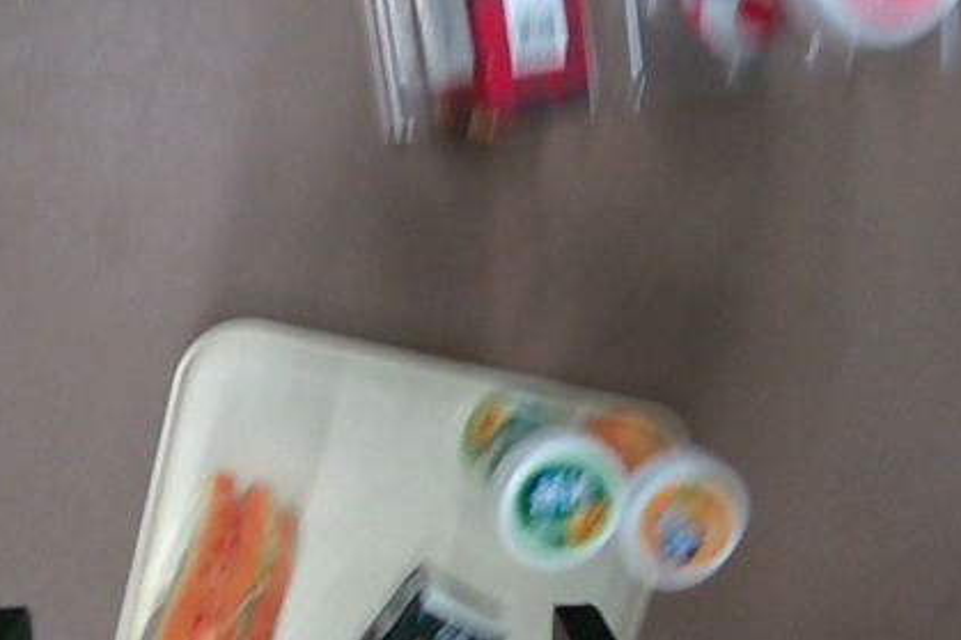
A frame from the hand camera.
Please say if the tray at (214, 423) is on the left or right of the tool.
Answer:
Left
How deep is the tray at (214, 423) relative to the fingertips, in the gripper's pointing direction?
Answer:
27.4 cm
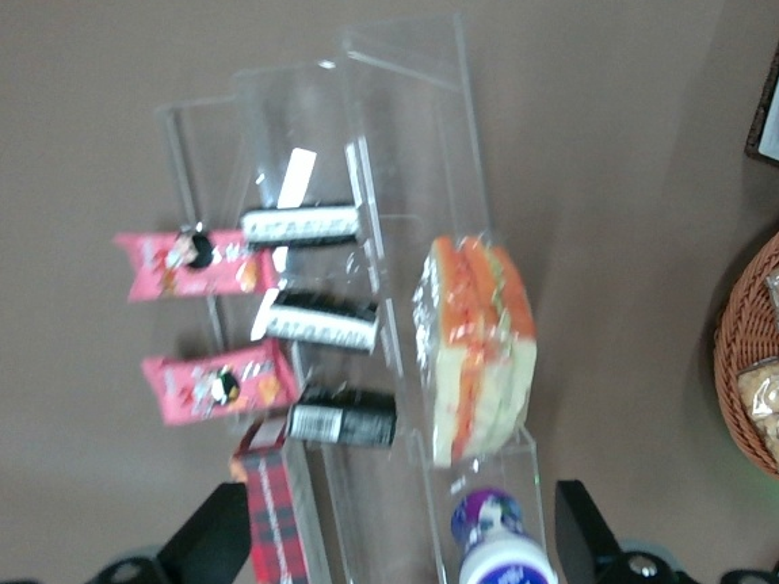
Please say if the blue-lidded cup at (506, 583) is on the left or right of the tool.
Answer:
Right
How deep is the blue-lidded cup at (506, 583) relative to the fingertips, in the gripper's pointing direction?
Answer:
12.1 cm
